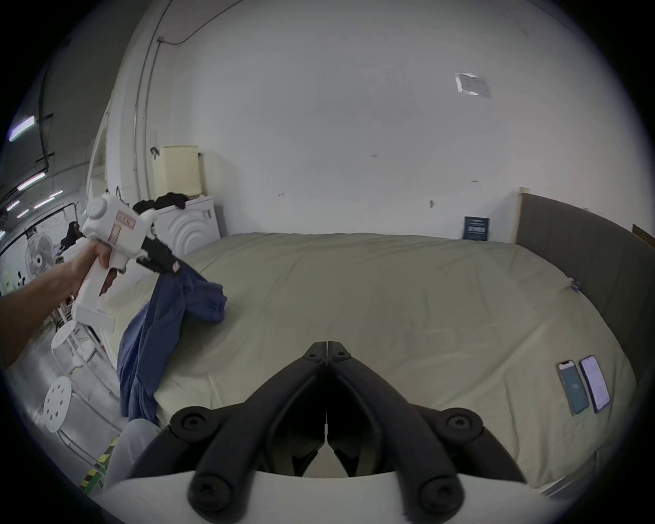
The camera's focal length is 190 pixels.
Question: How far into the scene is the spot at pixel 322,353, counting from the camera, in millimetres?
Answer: 95 mm.

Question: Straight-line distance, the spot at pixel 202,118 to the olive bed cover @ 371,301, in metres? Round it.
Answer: 2.06 m.

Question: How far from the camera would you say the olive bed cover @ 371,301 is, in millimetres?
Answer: 503 mm.

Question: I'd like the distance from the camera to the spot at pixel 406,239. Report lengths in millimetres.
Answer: 947 mm.

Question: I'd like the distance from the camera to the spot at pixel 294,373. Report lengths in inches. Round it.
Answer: 3 in.

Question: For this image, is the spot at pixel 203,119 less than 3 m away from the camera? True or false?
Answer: True.

